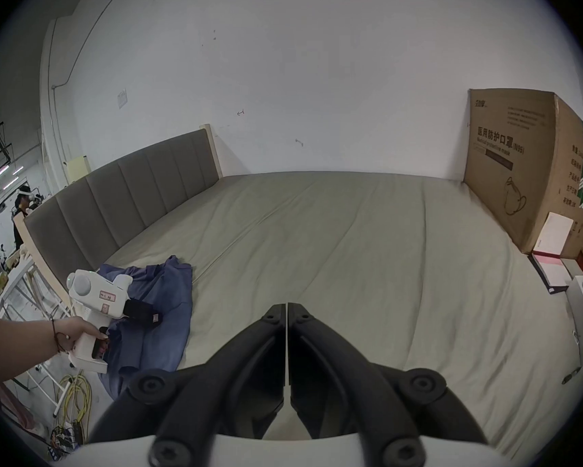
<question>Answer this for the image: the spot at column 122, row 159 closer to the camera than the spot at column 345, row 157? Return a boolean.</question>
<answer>True</answer>
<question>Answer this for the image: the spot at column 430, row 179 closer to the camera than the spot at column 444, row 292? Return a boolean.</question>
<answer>False</answer>
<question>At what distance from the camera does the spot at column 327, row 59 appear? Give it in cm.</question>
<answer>66.8 centimeters.</answer>
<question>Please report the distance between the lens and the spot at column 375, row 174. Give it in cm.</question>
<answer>89.0 centimeters.</answer>
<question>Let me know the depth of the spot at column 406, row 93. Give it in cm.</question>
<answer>64.5 centimeters.</answer>
